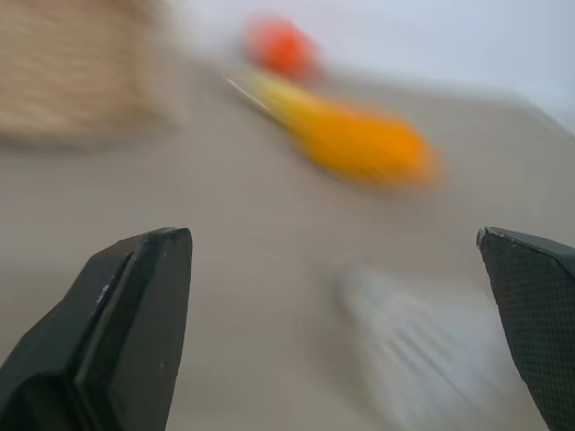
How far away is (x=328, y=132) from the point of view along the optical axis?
33.2 centimetres

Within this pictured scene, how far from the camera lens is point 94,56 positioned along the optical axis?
30.7cm

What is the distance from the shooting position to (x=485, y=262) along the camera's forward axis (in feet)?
0.34

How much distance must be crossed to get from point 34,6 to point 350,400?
0.988 feet

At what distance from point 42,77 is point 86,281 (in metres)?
0.29

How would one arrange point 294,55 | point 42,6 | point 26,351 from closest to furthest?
point 26,351
point 42,6
point 294,55

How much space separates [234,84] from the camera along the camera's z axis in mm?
500

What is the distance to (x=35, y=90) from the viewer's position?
30.0 centimetres

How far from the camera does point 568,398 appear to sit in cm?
7.1

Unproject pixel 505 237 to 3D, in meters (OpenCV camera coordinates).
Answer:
(0.047, 0.005, 0.092)

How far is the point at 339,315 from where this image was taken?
0.22 meters

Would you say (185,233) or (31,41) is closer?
(185,233)

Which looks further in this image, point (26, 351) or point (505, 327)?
point (505, 327)

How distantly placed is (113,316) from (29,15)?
297mm

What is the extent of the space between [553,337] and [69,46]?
1.071 ft

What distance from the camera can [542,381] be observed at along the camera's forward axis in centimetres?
7.8

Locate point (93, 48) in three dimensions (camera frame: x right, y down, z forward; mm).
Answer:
(-138, -119, 304)

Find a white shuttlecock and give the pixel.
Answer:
(424, 360)
